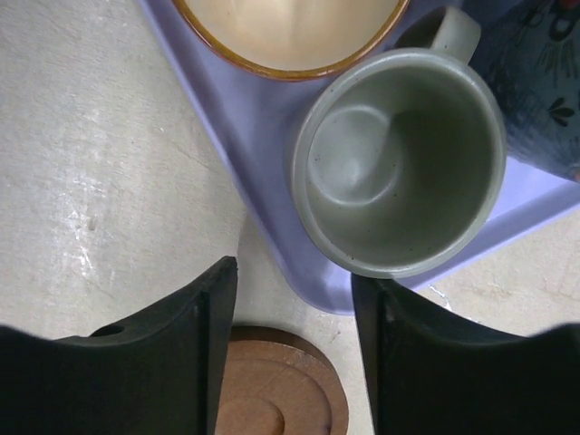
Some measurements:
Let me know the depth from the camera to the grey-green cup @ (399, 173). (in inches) 5.6 inches.
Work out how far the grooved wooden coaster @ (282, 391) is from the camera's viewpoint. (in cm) 17.6 centimetres.
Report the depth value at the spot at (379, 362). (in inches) 3.6 inches.
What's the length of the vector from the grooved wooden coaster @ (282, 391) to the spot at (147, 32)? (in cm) 16.8 centimetres.
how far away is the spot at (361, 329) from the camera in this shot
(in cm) 11.8 centimetres.
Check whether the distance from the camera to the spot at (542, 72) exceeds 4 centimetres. Yes.
